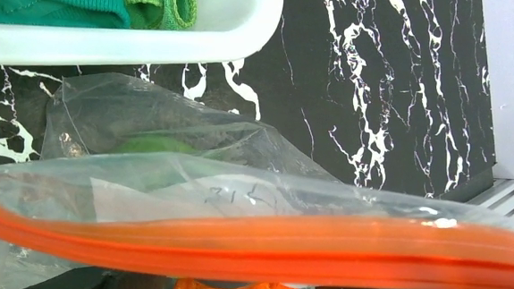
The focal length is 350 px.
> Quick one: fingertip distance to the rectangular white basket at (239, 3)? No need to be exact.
12 centimeters from the fingertips.
